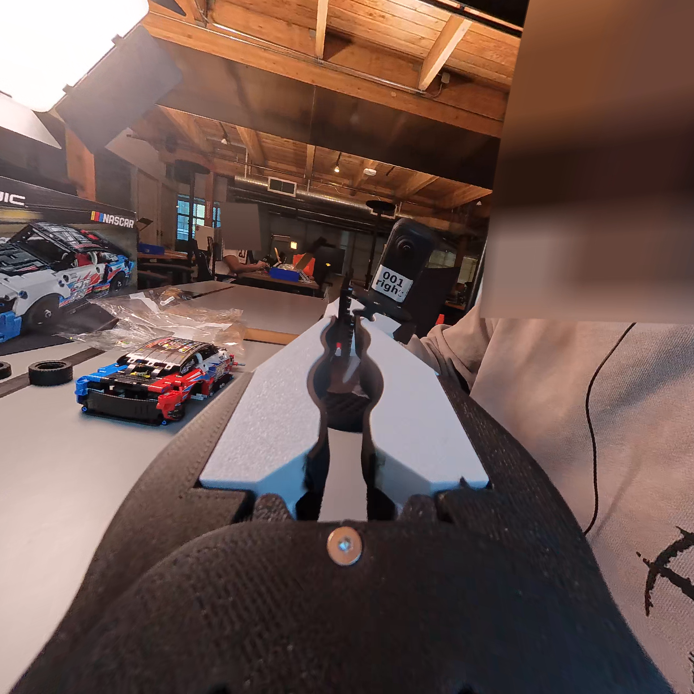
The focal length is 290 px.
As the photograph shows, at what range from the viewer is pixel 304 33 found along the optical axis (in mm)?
3201

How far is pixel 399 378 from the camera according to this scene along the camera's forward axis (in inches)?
3.71

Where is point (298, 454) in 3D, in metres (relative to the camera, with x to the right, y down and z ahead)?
(-0.012, 0.026, 0.069)

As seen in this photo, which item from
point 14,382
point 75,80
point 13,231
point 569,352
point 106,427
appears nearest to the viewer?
point 569,352

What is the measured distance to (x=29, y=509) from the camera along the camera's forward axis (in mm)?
221

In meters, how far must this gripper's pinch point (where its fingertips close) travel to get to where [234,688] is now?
0.130

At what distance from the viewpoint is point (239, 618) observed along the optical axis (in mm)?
42

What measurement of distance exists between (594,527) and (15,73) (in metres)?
0.878

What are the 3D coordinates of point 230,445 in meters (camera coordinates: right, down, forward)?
(-0.029, 0.024, 0.072)

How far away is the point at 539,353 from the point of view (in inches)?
11.59

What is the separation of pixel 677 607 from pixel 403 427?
227 millimetres

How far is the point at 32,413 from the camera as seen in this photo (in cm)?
33.2

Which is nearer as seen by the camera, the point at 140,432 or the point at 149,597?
the point at 149,597

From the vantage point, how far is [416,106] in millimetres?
3507

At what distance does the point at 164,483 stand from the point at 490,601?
65 mm

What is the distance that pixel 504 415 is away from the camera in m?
0.308

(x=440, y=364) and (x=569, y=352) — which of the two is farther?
(x=440, y=364)

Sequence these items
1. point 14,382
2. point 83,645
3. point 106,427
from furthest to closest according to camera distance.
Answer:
point 14,382, point 106,427, point 83,645

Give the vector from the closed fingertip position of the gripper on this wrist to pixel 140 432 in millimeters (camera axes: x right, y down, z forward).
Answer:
(-237, 112, 181)

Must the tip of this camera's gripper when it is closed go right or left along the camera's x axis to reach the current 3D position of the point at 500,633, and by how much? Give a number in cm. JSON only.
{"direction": "right", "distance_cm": 2.2}

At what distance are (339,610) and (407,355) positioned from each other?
75 mm

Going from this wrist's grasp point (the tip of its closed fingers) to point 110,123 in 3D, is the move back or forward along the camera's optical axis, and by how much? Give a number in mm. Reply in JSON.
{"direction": "forward", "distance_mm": 349}

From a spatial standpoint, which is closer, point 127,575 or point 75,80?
point 127,575

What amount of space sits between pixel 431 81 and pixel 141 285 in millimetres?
3922

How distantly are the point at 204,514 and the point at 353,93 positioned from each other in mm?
4494

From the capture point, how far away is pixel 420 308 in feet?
4.697

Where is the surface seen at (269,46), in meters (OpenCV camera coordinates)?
(-0.842, -3.247, 3.146)
